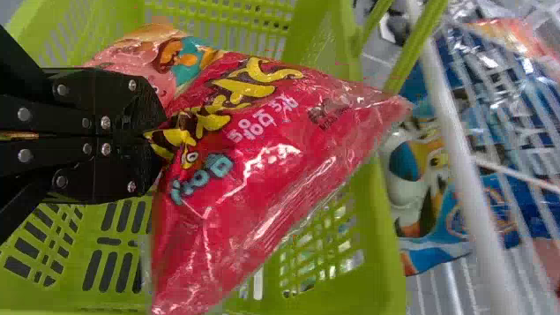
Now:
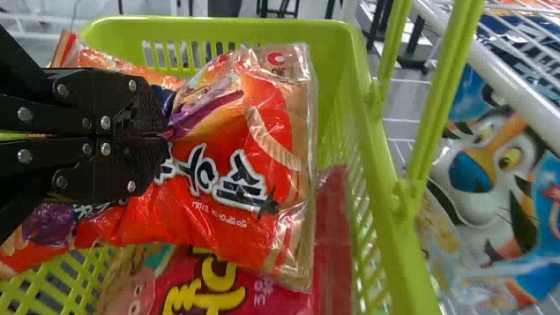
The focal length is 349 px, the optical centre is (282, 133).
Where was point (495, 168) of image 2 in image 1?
[426, 164]
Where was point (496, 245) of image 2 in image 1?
[404, 224]
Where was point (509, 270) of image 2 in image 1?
[406, 245]
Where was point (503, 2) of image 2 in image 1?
[493, 22]
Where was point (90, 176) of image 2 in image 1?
on the gripper
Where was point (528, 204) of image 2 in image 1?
[438, 199]
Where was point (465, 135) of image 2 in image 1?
[414, 129]
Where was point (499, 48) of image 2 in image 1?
[468, 66]
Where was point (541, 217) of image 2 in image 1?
[444, 212]
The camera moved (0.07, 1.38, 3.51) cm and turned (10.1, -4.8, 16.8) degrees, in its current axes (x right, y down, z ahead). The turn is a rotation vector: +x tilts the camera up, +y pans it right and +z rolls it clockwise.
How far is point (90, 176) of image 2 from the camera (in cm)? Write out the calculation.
Match in image 1: it moves with the camera, so can't triangulate
Depth by eye ≈ 12.3 cm
